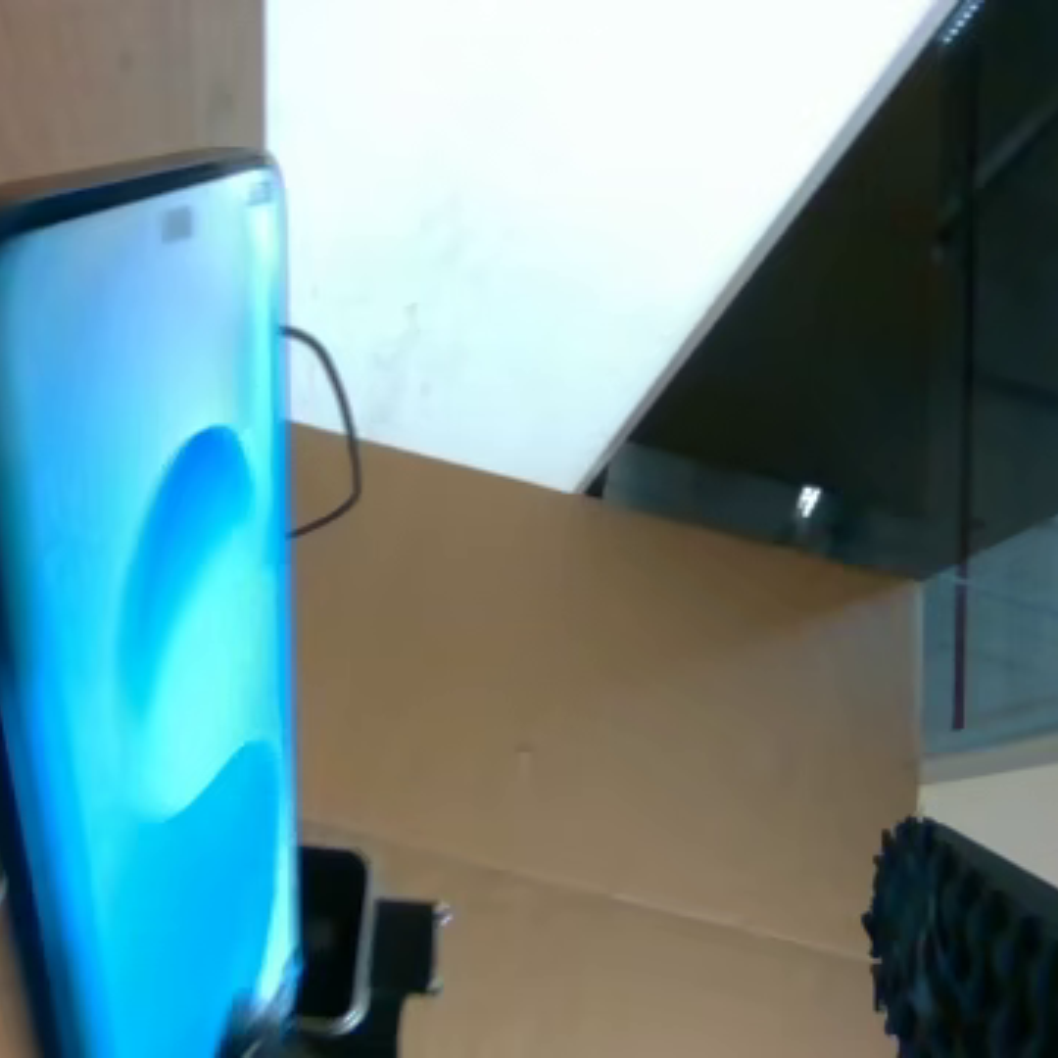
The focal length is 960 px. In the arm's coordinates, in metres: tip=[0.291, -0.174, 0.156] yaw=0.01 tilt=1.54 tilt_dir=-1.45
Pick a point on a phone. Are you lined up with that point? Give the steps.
Phone: at (89, 289)
Spot straight below the gripper: (76, 786)
Offset right in the image ≈ 0.046 m
Offset up in the image ≈ -0.008 m, after correcting for the viewing angle (in raw pixels, the point is above the landing spot)
Image right, in the arm's axes = (cos(yaw), sin(yaw)) = (cos(0.01), sin(0.01)) = (1.000, 0.010)
Image up, in the arm's axes = (-sin(yaw), cos(yaw)) = (-0.010, 1.000)
Move = offset right × image right + offset up × image up = 0.046 × (1.000, 0.010) + (-0.008) × (-0.010, 1.000) = (0.046, -0.008) m
New position = tip + move = (0.291, -0.174) + (0.046, -0.008) = (0.337, -0.182) m
Length of the move = √(0.046² + (-0.008)²) = 0.047 m
Lined up (within 0.02 m)? 0.047 ≥ 0.02, so no
